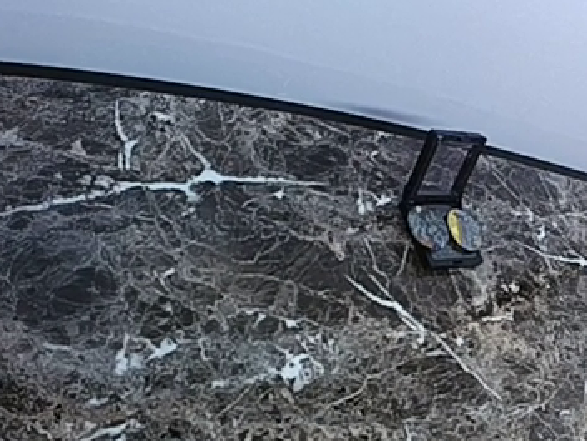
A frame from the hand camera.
farther one between pixel (122, 298) and pixel (123, 162) - pixel (123, 162)
camera depth of pixel (389, 40) - 509 millimeters
front-most of pixel (168, 235), pixel (483, 2) - pixel (168, 235)
point-to-point distance pixel (483, 2)–pixel (168, 235) - 348 millimeters
pixel (276, 293) depth (from camera) - 407 millimeters
